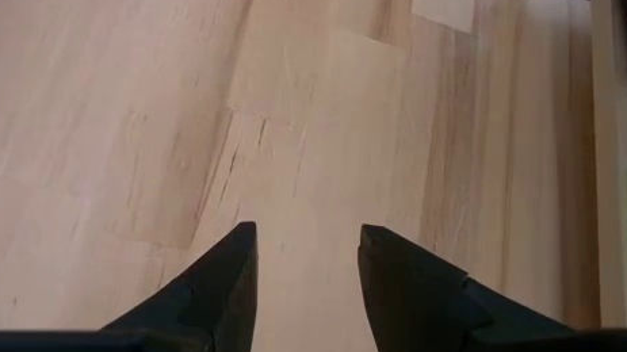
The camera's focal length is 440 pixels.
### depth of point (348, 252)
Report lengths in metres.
0.217

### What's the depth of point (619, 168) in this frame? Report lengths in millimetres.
222

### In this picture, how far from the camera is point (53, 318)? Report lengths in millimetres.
170

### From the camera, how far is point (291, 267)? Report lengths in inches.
8.1

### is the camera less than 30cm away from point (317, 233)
Yes

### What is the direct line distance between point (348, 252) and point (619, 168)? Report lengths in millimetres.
135

